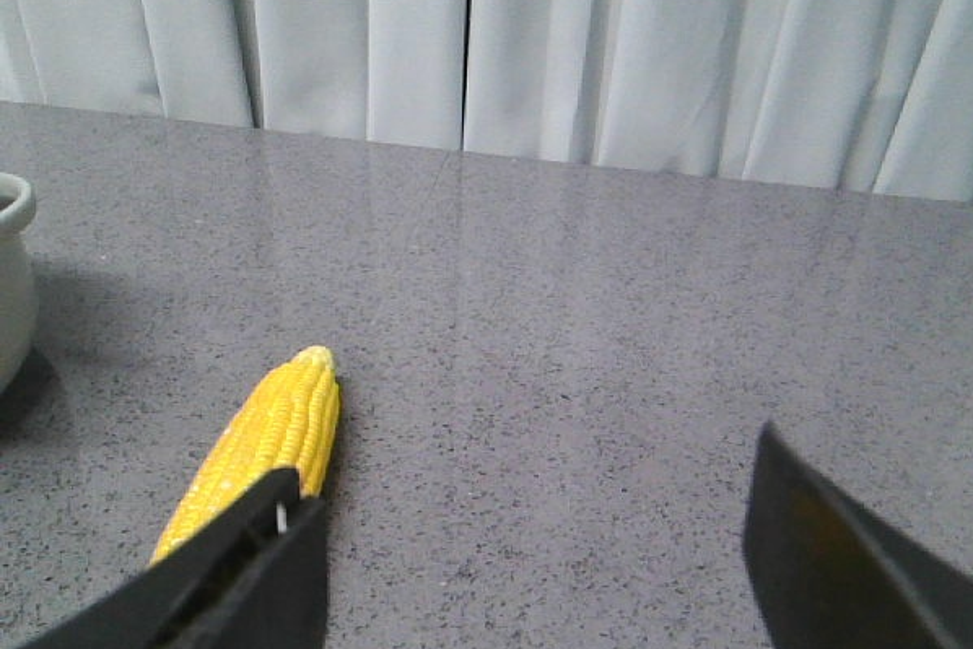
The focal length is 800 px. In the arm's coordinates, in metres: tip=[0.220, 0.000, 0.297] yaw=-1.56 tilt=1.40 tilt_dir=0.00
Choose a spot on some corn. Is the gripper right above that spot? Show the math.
Corn: pixel (283, 426)
Going straight down, the gripper lands: below the picture
Gap right in the picture ≈ -0.098 m
Gap up in the picture ≈ 0.188 m
Picture right, in the arm's axes = (cos(yaw), sin(yaw)) = (cos(-1.56), sin(-1.56)) = (0.011, -1.000)
Picture up, in the arm's axes = (-sin(yaw), cos(yaw)) = (1.000, 0.011)
Move = gap right · picture right + gap up · picture up = -0.098 · (0.011, -1.000) + 0.188 · (1.000, 0.011) = (0.187, 0.100) m
Target = tip + move = (0.220, 0.000) + (0.187, 0.100) = (0.407, 0.100) m
Length of the move = √(0.187² + 0.100²) = 0.212 m
Lined up (within 0.02 m)? 0.212 ≥ 0.02, so no
